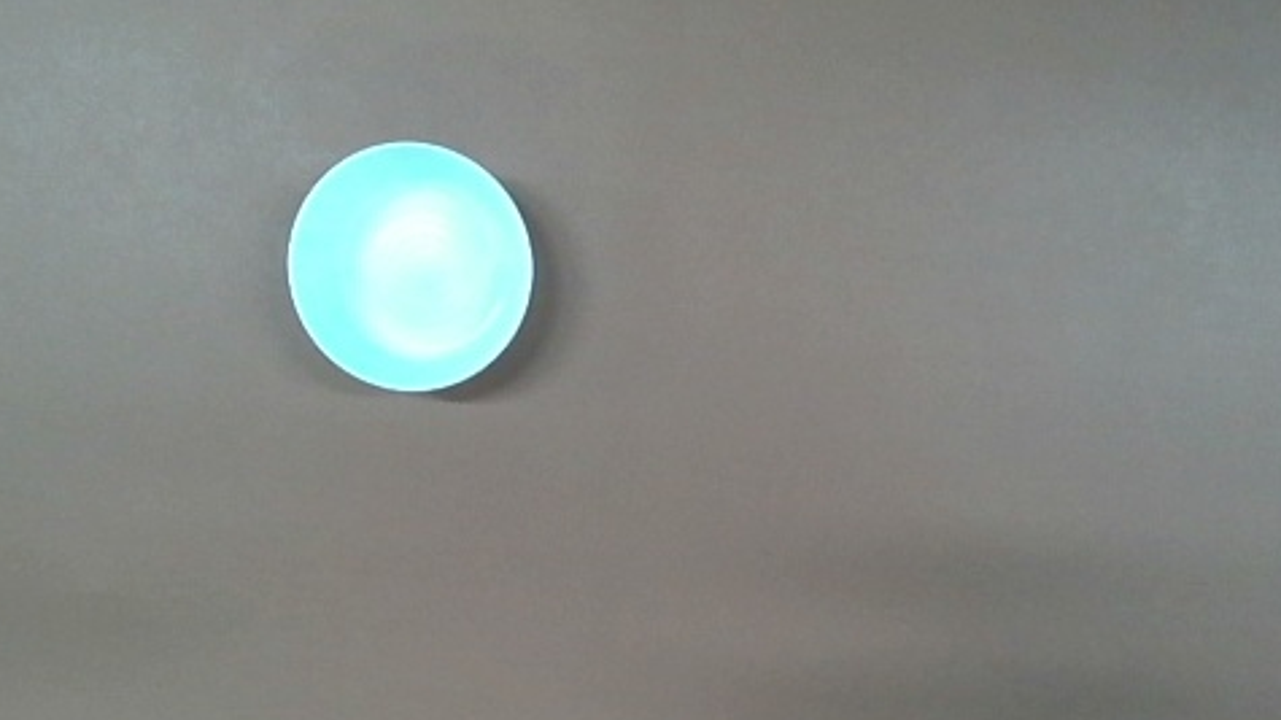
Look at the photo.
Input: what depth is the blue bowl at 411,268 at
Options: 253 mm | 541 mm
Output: 541 mm
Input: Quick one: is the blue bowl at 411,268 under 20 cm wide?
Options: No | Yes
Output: Yes
